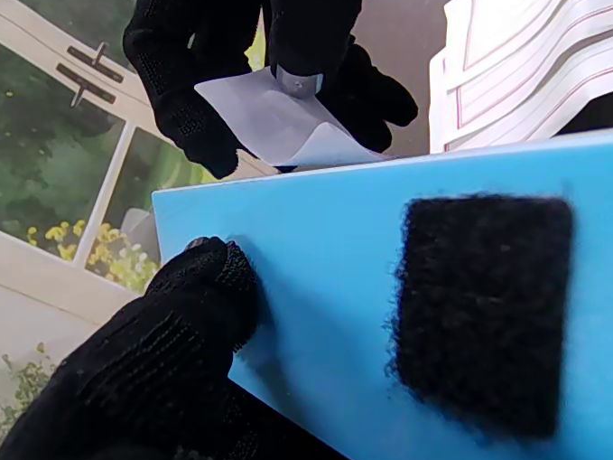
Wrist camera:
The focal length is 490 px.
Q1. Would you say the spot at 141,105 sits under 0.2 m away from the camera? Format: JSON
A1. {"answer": false}

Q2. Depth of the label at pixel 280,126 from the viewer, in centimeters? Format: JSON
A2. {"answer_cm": 15}

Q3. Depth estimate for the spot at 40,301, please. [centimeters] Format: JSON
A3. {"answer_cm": 41}

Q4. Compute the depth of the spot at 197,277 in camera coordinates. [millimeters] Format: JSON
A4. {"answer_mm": 95}

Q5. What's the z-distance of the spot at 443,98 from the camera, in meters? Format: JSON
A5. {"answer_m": 0.39}

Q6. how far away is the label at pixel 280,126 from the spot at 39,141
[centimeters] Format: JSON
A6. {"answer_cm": 42}

